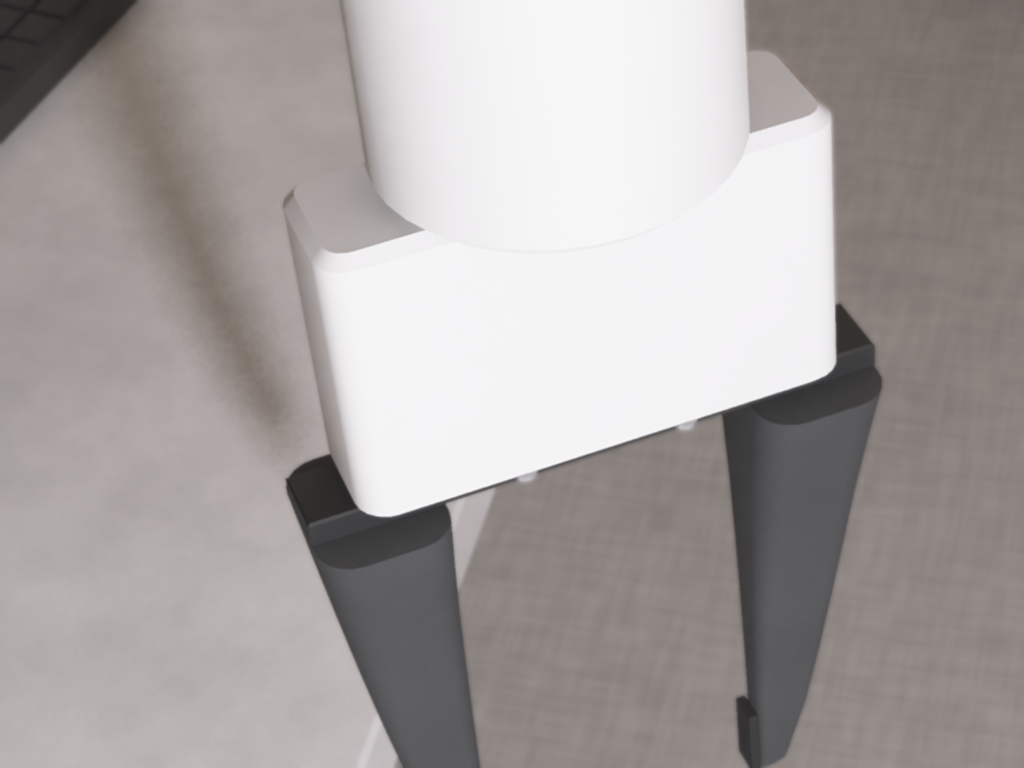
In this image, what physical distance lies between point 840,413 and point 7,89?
59.8 centimetres

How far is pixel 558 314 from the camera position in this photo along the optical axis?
468mm

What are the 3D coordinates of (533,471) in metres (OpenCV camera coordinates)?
(0.004, 0.017, 0.492)

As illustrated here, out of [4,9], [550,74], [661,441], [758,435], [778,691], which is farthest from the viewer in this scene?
[661,441]

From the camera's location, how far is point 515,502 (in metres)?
1.723

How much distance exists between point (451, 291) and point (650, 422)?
0.058 m

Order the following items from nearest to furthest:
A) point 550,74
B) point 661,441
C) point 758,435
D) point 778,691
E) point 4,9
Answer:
point 550,74 < point 758,435 < point 778,691 < point 4,9 < point 661,441

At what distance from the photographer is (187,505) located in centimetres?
86.1

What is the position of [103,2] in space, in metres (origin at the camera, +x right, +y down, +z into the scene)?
(-0.172, -0.161, 1.066)

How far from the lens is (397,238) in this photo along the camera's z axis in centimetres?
44.8

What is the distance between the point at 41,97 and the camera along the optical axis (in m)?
1.036

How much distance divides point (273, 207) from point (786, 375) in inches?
19.92

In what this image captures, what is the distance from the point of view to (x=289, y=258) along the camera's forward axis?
0.954 m

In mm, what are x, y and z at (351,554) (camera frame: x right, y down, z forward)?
(-31, 33, 488)

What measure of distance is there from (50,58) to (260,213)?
13.1cm

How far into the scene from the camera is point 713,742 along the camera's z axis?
1558mm

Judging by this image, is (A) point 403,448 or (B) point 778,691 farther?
(B) point 778,691

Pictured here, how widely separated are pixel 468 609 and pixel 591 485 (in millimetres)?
136

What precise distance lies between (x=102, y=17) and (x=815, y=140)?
2.132 feet

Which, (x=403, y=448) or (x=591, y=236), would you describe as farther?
(x=403, y=448)

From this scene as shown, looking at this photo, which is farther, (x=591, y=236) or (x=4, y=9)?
(x=4, y=9)

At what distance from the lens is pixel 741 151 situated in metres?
0.450

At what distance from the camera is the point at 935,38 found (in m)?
2.078
